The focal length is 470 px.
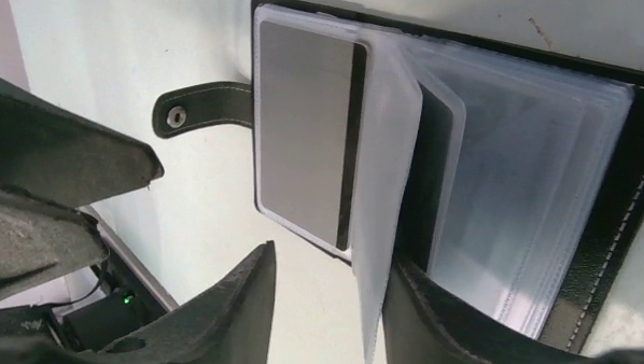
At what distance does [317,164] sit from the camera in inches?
7.57

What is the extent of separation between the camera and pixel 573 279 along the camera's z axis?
0.430ft

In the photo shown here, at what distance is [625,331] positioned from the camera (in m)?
0.126

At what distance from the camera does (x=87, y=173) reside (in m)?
0.166

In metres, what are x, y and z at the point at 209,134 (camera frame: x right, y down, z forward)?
(-0.063, -0.027, 0.264)

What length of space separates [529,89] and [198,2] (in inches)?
6.78

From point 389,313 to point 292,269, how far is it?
0.128 meters

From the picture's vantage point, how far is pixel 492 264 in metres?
0.146

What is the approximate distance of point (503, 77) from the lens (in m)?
0.128

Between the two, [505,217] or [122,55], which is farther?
[122,55]

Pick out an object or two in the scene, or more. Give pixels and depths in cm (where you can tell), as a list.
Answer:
- raised clear sleeve [375,268]
- silvery card [307,150]: 19.4 cm

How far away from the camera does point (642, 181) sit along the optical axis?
0.368ft

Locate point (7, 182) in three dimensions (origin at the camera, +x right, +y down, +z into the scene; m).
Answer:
(-0.112, 0.000, 0.167)

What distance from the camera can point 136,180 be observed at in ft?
0.551

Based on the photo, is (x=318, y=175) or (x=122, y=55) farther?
(x=122, y=55)

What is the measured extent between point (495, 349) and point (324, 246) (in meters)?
0.140

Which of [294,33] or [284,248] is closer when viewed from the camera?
[294,33]

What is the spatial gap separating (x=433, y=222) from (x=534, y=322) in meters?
0.053
